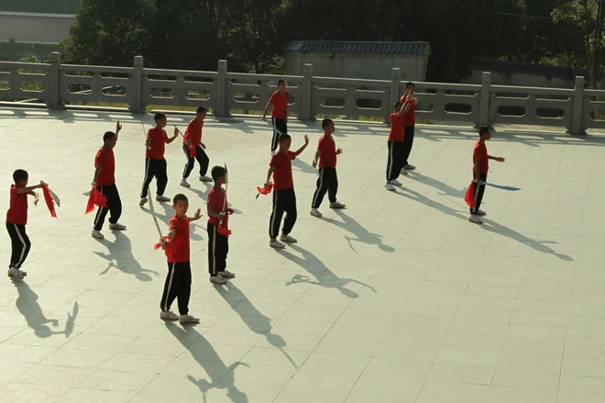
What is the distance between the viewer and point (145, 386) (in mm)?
8180

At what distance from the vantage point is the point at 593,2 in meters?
42.8

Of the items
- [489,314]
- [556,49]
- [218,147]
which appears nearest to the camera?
[489,314]

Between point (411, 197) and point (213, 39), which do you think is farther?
point (213, 39)

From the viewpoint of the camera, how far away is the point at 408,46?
1574 inches

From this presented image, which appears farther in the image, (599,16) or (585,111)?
(599,16)

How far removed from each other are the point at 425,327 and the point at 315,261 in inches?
106

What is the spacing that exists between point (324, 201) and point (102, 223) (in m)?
3.95

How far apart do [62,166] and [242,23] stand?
27.3m

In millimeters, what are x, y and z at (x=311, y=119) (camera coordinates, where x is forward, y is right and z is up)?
(23969, 210, 1969)

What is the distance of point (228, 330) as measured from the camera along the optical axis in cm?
962

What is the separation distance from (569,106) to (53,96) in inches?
490

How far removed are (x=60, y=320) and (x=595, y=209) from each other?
9.01 m

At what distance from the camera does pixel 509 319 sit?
33.1 feet

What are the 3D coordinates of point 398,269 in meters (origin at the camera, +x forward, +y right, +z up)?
(11.96, 1.15, -0.82)

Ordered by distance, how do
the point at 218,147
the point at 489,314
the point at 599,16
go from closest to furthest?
the point at 489,314 < the point at 218,147 < the point at 599,16

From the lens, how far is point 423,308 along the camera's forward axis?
10.4m

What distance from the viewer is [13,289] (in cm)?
1078

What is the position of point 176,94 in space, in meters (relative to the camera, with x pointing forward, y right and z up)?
(24.25, -3.08, 2.62)

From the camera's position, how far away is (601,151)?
2089 cm

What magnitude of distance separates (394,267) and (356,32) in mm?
32382

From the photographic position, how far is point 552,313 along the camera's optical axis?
407 inches

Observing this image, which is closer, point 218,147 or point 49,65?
point 218,147
